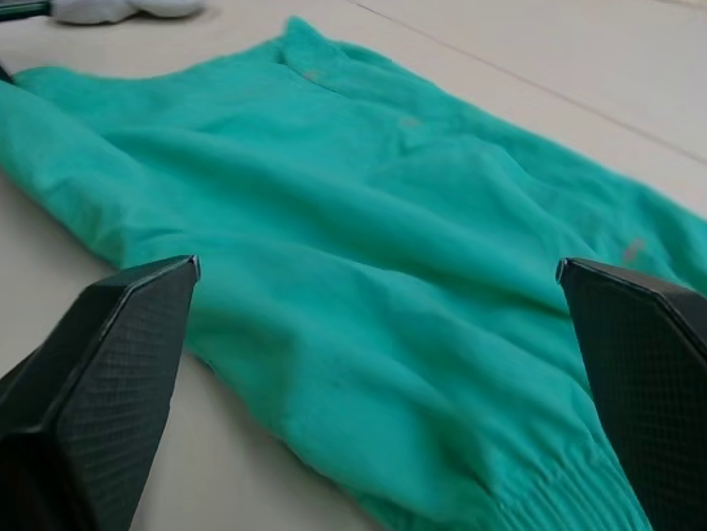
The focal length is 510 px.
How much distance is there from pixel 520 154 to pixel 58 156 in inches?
8.70

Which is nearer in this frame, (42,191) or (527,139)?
(42,191)

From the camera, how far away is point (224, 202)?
222 mm

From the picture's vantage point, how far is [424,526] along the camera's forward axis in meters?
0.127

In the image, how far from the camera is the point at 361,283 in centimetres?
17.5

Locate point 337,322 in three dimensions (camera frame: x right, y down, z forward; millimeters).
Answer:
(-5, 18, 167)

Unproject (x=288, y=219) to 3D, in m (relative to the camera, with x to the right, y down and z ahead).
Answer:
(-0.028, -0.020, 0.218)

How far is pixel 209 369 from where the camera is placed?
0.166 meters

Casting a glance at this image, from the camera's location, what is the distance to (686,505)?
0.065 metres

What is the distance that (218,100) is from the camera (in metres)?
0.310

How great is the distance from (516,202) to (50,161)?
20.0cm

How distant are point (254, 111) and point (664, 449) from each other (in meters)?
0.271

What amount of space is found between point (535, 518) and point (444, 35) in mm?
432

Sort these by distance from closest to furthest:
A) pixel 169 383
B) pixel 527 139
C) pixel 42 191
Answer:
pixel 169 383
pixel 42 191
pixel 527 139

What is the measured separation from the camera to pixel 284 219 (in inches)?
8.60

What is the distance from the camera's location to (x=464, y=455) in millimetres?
133

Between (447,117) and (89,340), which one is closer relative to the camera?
(89,340)

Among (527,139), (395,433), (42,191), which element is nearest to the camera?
(395,433)

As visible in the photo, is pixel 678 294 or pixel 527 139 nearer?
pixel 678 294

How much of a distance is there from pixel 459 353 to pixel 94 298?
0.106 m

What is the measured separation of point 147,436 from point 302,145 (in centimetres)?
21.9

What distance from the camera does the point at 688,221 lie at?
0.224 metres

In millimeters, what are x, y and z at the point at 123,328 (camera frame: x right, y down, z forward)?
(-31, 9, 70)
